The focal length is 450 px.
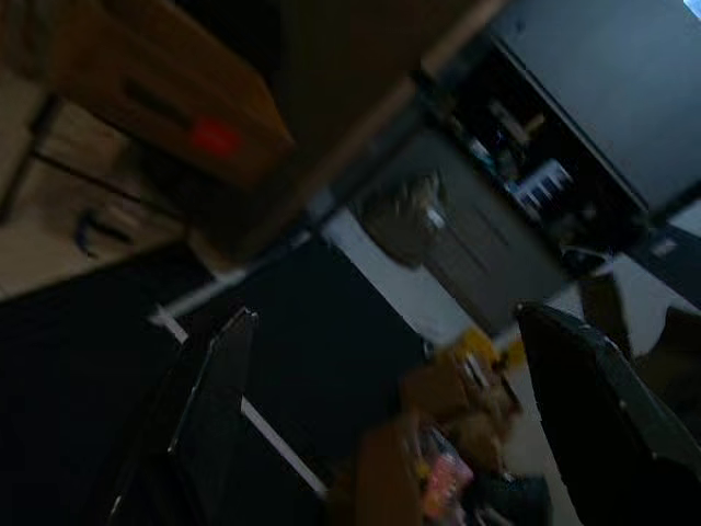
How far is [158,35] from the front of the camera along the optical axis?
0.948m

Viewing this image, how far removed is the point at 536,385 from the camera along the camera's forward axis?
9.7cm

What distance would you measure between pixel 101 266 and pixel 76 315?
0.163m

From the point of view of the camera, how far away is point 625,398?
0.234ft

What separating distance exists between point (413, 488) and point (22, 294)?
2.850 feet

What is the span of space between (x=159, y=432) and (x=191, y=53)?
1104mm

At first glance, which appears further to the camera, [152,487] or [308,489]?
[308,489]

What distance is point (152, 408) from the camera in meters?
0.071

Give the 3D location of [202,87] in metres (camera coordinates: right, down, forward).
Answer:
(-0.282, -0.318, 0.816)

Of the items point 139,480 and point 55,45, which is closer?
point 139,480

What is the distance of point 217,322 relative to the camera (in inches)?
3.68

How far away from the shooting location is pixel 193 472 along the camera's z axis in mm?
68

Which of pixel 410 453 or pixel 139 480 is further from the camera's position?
pixel 410 453

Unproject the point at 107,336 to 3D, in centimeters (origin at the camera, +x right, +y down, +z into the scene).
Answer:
(-51.2, 15.7, 91.8)

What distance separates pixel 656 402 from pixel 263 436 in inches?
42.73

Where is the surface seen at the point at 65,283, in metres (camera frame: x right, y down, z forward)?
(-0.612, 0.047, 0.934)

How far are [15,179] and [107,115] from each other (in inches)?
13.45

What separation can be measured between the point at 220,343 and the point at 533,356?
2.65 inches

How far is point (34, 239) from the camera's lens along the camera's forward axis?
0.953m

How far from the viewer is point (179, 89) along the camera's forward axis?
81.1cm

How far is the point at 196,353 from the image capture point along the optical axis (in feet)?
0.270
